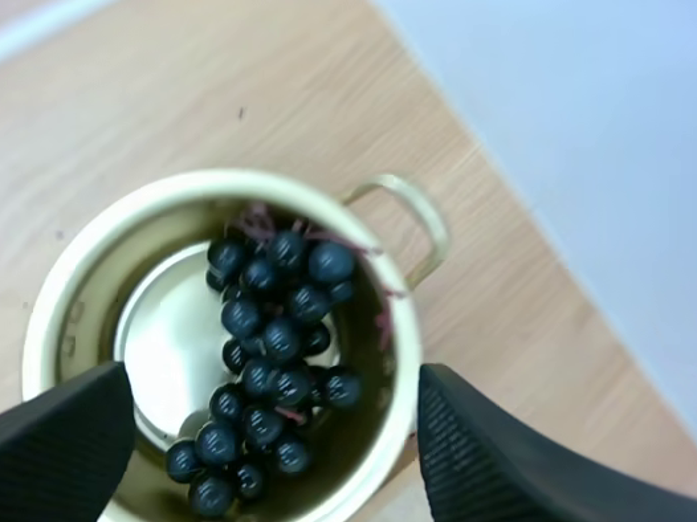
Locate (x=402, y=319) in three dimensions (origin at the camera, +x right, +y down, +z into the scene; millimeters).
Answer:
(24, 26, 234)

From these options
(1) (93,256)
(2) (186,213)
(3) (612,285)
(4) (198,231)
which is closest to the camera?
(1) (93,256)

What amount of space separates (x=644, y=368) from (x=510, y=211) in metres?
0.140

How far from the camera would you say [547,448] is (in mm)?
78

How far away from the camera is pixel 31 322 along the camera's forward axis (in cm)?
20.2

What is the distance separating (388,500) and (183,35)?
29.5 centimetres

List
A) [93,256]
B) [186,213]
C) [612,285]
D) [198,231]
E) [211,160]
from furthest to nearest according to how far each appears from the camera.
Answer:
[612,285]
[211,160]
[198,231]
[186,213]
[93,256]

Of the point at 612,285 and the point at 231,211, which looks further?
the point at 612,285

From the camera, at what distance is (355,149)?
1.042 ft

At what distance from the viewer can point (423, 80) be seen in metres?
0.333

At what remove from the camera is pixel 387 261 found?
9.21 inches

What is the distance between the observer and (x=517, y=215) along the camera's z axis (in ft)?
1.118

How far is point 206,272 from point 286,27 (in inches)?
6.32

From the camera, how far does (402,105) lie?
0.328 metres

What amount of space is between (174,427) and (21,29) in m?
0.237

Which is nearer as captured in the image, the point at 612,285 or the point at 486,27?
the point at 486,27

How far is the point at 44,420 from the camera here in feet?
0.271

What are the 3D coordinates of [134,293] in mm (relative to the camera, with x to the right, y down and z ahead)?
(-114, 17, 269)

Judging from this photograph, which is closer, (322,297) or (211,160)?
(322,297)

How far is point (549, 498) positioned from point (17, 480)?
7.5 centimetres

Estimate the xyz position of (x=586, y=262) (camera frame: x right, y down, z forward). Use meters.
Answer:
(0.151, 0.001, 0.329)

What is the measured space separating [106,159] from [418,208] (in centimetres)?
17.8

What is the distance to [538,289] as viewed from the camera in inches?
13.33
